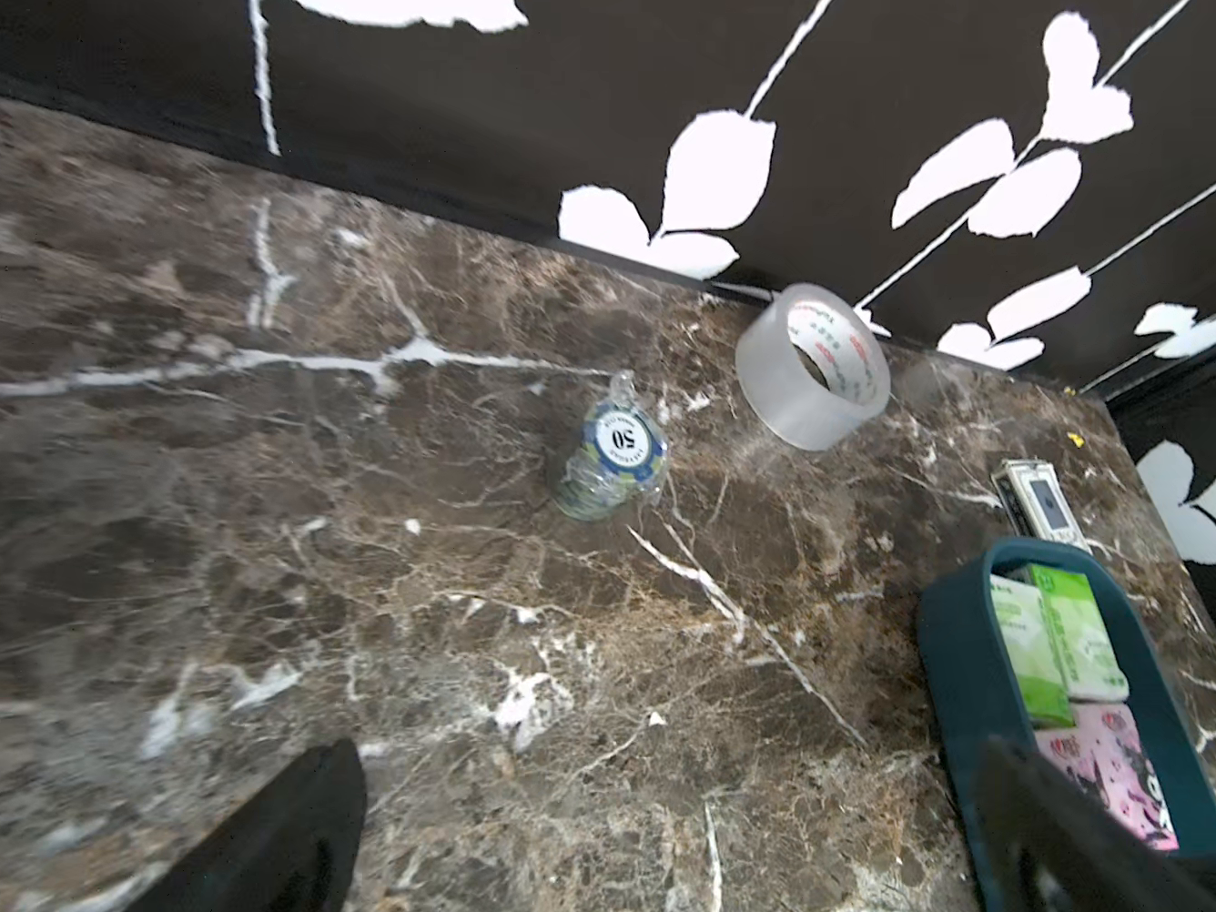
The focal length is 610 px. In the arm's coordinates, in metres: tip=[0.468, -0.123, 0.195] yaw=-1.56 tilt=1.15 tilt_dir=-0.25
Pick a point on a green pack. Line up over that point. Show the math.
Green pack: pixel (1027, 637)
Spot straight below the gripper: (438, 838)
Gap right in the picture ≈ 0.290 m
Gap up in the picture ≈ 0.093 m
Picture right, in the arm's axes = (cos(yaw), sin(yaw)) = (cos(-1.56), sin(-1.56)) = (0.011, -1.000)
Picture up, in the arm's axes = (-sin(yaw), cos(yaw)) = (1.000, 0.011)
Move = gap right * picture right + gap up * picture up = 0.290 * (0.011, -1.000) + 0.093 * (1.000, 0.011) = (0.096, -0.289) m
New position = tip + move = (0.468, -0.123) + (0.096, -0.289) = (0.564, -0.412) m
Distance to move = sqrt(0.096^2 + (-0.289)^2) = 0.305 m
Lined up already (within 0.02 m)? 0.305 >= 0.02, so no
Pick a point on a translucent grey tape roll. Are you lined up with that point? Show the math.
Translucent grey tape roll: pixel (808, 410)
Spot straight below the gripper: (438, 838)
Gap right in the picture ≈ 0.173 m
Gap up in the picture ≈ 0.218 m
Picture right, in the arm's axes = (cos(yaw), sin(yaw)) = (cos(-1.56), sin(-1.56)) = (0.011, -1.000)
Picture up, in the arm's axes = (-sin(yaw), cos(yaw)) = (1.000, 0.011)
Move = gap right * picture right + gap up * picture up = 0.173 * (0.011, -1.000) + 0.218 * (1.000, 0.011) = (0.220, -0.171) m
New position = tip + move = (0.468, -0.123) + (0.220, -0.171) = (0.688, -0.294) m
Distance to move = sqrt(0.220^2 + (-0.171)^2) = 0.279 m
Lined up (within 0.02 m)? 0.279 >= 0.02, so no
